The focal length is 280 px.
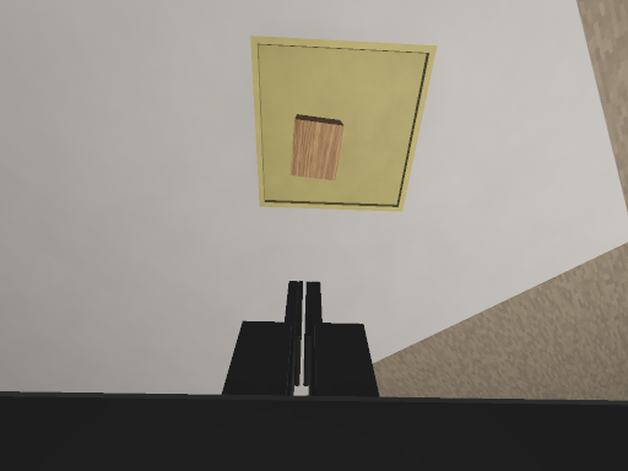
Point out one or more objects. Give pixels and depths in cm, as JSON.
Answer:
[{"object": "block", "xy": [315, 147], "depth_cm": 27.6}, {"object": "tray", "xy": [346, 93], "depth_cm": 29.3}]

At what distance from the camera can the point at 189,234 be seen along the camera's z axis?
374mm

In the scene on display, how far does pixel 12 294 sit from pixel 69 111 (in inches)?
12.22

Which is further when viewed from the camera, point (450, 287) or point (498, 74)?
point (450, 287)

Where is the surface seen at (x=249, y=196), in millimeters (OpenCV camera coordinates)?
(-79, -48, 349)

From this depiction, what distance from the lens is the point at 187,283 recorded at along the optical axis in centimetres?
41.3

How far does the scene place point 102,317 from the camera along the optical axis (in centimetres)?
44.2

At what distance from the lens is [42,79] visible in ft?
0.941

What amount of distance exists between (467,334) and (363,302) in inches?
64.28

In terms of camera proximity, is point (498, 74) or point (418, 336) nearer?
point (498, 74)

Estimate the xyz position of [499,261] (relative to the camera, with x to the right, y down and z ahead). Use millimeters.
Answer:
(262, 37, 400)

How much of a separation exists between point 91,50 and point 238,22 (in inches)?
5.79

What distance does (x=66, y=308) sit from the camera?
43.2 centimetres

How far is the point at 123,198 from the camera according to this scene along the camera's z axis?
348 millimetres

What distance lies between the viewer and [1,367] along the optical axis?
495 mm

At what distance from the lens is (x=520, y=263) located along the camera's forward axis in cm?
40.1

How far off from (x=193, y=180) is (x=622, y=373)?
291.7 cm
